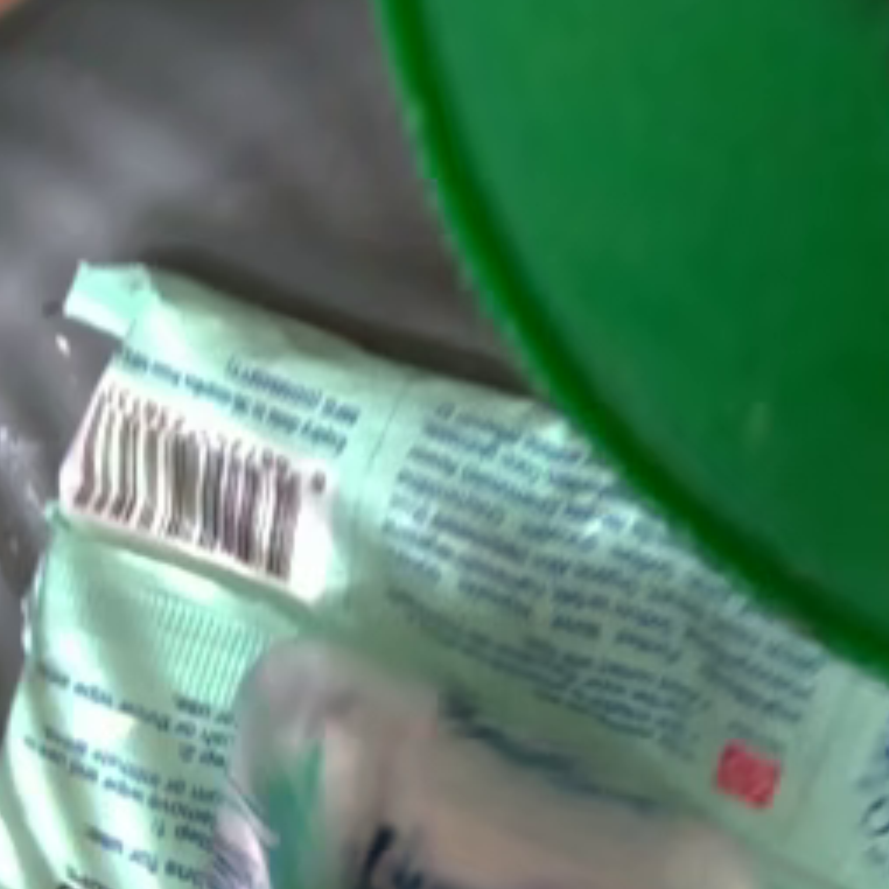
<question>How wide is the white barcode label at [176, 481], so I know how far to open the claw in meters?</question>
<answer>0.013 m</answer>
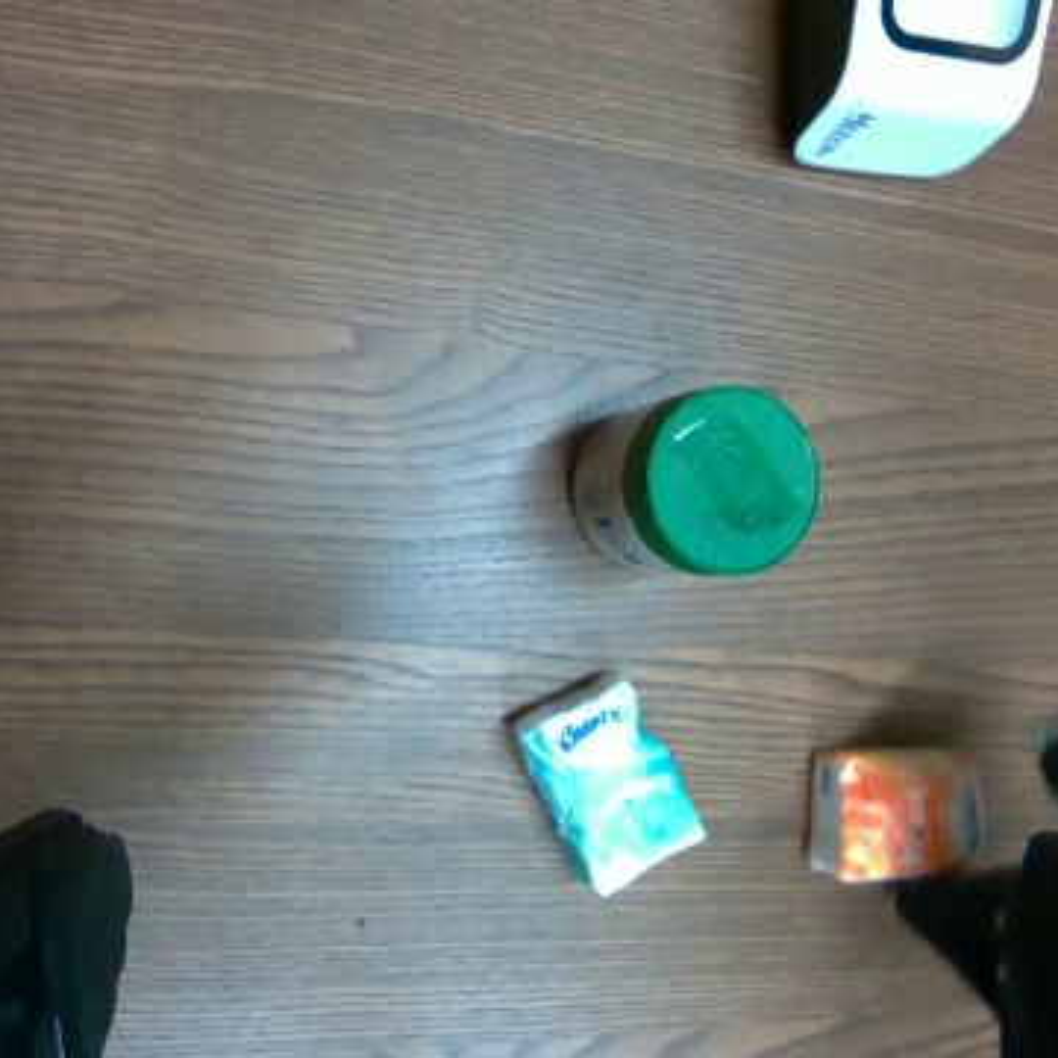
<question>How wide is the orange packet at [894, 818], so I know how far to open the claw?
A: 0.053 m
B: 0.029 m</question>
<answer>A</answer>
